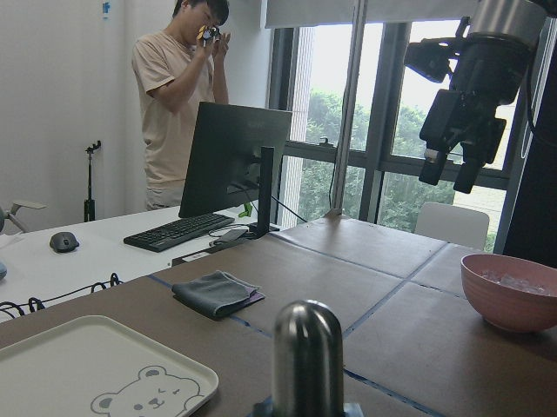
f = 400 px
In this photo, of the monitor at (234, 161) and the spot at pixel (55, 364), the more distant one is the monitor at (234, 161).
